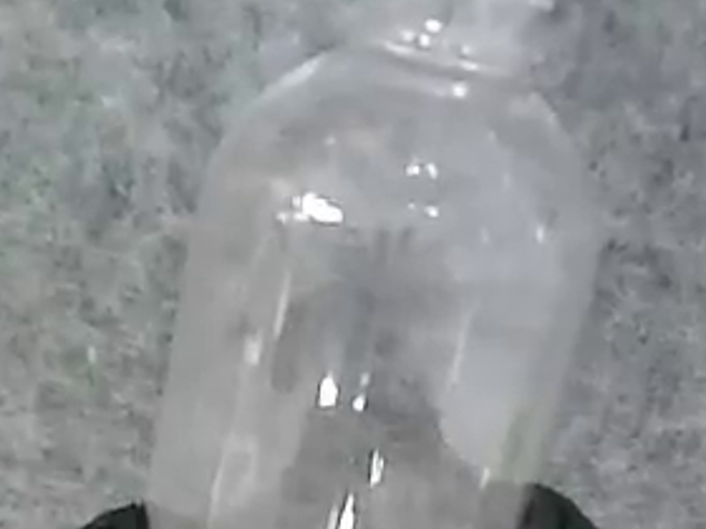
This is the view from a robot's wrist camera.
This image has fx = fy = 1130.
Prompt: Find the depth of the point at x=641, y=64. Give it in centimetres. Tell me briefly.
Response: About 13.8 centimeters from the camera.

Prompt: What distance is the point at x=467, y=212 from the camera at (centimetres)? Tell me briefly.
Response: Maybe 12.9 centimeters.

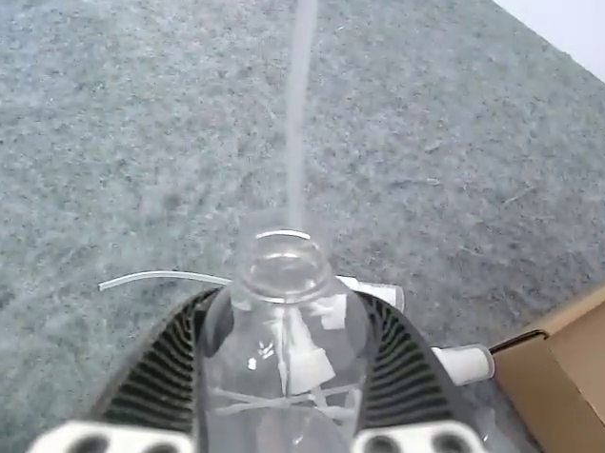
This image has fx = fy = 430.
Prompt: Find the depth of the point at x=393, y=390. Give it in centimetres. Tell me briefly.
Response: About 9.5 centimeters from the camera.

Prompt: What distance is the point at x=579, y=14 from the camera at (centimetres)? Tell me briefly.
Response: Maybe 41.2 centimeters.

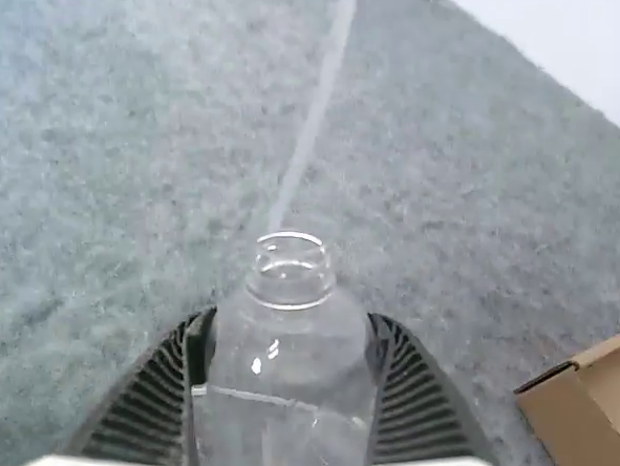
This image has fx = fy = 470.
Prompt: Find the depth of the point at x=143, y=323. Give it in centimetres. Tell me briefly.
Response: About 23.6 centimeters from the camera.

Prompt: What distance is the point at x=39, y=298 from the camera at (centimetres)? Tell me briefly.
Response: Maybe 23.6 centimeters.

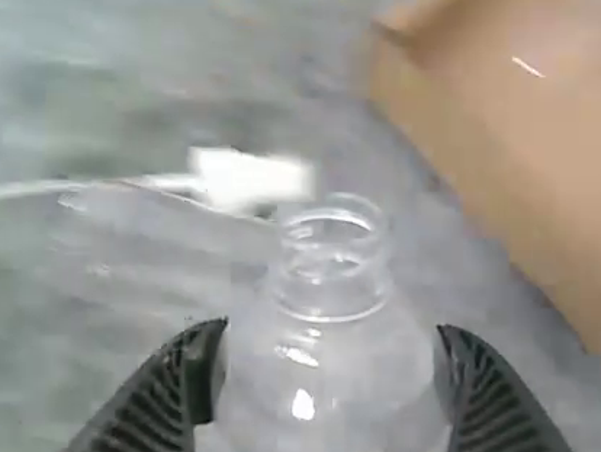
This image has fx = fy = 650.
Prompt: Find the depth of the point at x=420, y=185. Give it in centimetres. Tell me briefly.
Response: About 31.1 centimeters from the camera.

Prompt: What distance is the point at x=375, y=0 from the camera at (centimetres)? Tell me briefly.
Response: Maybe 34.1 centimeters.

